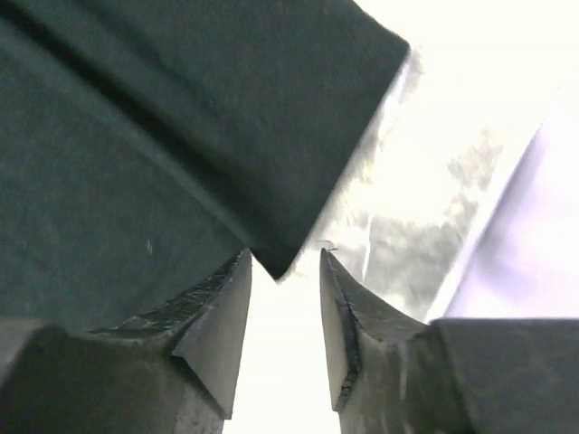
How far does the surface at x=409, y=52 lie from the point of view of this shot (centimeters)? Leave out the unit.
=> 15.0
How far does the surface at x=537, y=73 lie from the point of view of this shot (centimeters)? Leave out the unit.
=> 15.1
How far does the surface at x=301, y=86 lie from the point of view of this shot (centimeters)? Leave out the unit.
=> 15.5
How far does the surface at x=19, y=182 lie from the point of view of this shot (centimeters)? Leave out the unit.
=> 17.1
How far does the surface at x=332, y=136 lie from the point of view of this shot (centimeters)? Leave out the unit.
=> 16.2
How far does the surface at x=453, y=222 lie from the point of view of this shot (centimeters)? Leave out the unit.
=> 17.3
